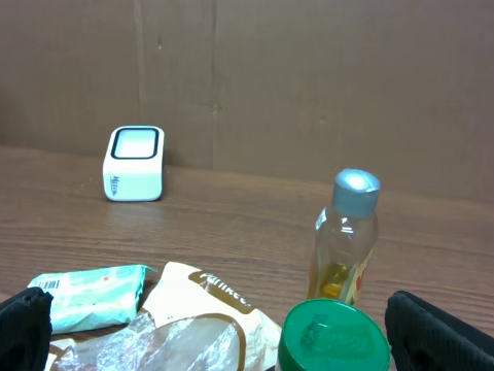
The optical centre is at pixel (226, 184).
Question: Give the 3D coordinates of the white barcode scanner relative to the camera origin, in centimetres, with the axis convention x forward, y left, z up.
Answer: 52.6, 14.5, 4.9

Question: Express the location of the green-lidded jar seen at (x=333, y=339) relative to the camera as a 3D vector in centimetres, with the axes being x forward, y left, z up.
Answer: 20.6, -6.7, -9.6

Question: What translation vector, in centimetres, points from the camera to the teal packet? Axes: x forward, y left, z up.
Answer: 31.2, 12.2, -10.3

